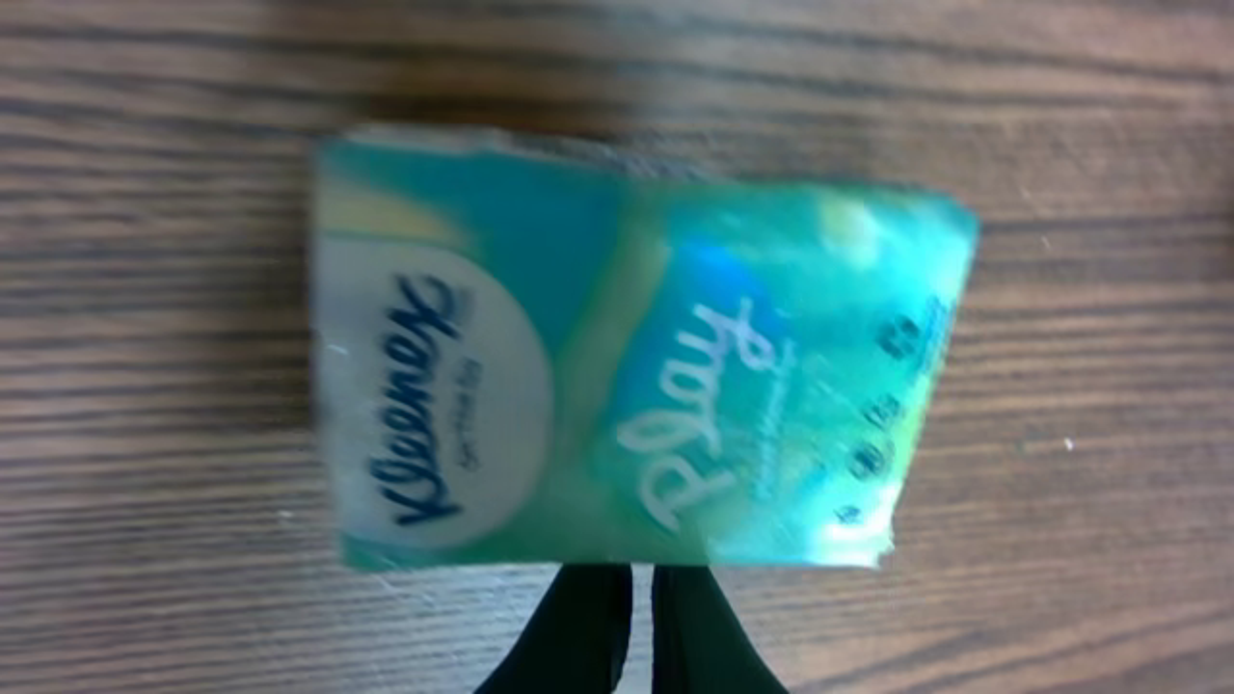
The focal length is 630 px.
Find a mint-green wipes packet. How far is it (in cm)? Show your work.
Position in the image: (631, 338)
Edges: (317, 348), (943, 348)
Size in the image = 943 − 317 = 626 px
Real size ≈ 7.1 cm
Distance from the camera = focal length × real size ÷ size in the image = 630 × 7.1 ÷ 626 = 7.1 cm
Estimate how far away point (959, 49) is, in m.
0.09
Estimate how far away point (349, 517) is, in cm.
7.3
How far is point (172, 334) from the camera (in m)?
0.09
